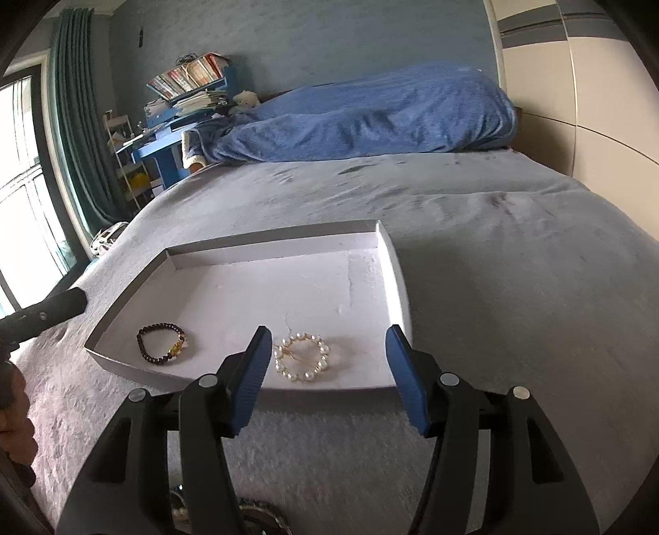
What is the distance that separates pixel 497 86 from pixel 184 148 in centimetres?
133.8

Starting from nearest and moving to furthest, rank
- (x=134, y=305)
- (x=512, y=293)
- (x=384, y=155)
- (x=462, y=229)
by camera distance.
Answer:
(x=512, y=293)
(x=134, y=305)
(x=462, y=229)
(x=384, y=155)

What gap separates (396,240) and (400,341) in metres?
0.210

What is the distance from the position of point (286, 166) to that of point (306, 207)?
1.501 feet

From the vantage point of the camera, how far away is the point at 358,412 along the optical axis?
13.3 centimetres

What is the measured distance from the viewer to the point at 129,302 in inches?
9.16

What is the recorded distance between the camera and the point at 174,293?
0.273 metres

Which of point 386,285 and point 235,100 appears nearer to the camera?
point 386,285

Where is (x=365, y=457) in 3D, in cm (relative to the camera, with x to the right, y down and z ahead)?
(2.2, 10.5, 11.2)

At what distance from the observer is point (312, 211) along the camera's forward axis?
41.6 cm

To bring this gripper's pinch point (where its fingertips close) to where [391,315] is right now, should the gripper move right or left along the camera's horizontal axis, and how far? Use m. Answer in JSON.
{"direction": "right", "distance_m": 0.051}

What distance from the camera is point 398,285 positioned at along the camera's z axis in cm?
17.8

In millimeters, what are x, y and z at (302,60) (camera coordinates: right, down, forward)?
(-162, -1404, 1266)

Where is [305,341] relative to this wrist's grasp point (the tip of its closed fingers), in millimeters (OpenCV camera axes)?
(-16, 16, 52)

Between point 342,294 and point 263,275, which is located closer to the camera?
point 342,294

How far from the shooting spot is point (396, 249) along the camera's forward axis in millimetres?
280

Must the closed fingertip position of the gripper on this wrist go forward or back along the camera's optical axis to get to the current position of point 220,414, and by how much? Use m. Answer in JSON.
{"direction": "back", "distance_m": 0.067}

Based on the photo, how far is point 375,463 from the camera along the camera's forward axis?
0.108 m

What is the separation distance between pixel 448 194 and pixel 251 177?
0.591m

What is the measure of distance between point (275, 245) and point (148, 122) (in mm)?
2010

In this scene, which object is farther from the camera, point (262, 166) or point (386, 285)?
point (262, 166)

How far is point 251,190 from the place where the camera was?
0.591 meters

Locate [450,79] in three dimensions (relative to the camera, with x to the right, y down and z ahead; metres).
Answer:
(0.481, -0.739, 0.683)

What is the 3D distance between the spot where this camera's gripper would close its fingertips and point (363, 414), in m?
0.056

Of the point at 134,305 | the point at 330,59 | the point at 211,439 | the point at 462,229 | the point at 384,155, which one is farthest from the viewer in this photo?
the point at 330,59

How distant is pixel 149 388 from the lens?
0.521 feet

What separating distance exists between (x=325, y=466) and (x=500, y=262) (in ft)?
0.822
